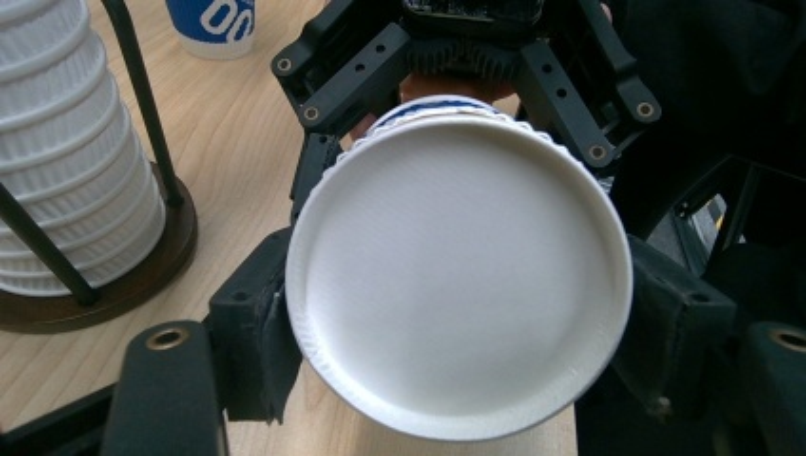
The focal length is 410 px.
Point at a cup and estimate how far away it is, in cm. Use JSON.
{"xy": [213, 23], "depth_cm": 30.6}
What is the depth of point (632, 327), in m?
0.079
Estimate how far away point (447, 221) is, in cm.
7.2
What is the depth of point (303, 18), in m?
0.404
